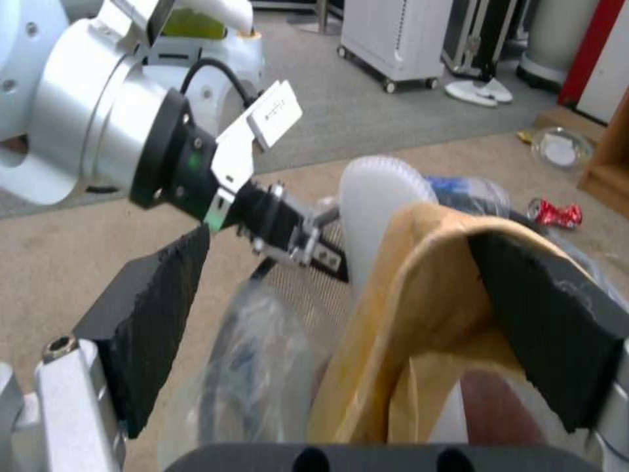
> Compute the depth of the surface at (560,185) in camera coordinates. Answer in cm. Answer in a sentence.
The estimated depth of the surface at (560,185) from the camera is 112.9 cm.
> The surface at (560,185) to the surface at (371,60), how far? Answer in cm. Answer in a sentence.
The direct distance between the surface at (560,185) and the surface at (371,60) works out to 98.3 cm.
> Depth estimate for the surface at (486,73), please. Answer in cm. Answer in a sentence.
Looking through the camera, the surface at (486,73) is about 185.5 cm away.
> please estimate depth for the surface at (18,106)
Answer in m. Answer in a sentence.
From the viewpoint of this photo, the surface at (18,106) is 0.174 m away.
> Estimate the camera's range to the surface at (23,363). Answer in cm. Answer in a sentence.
Looking through the camera, the surface at (23,363) is about 54.4 cm away.
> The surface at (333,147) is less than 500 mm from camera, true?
No
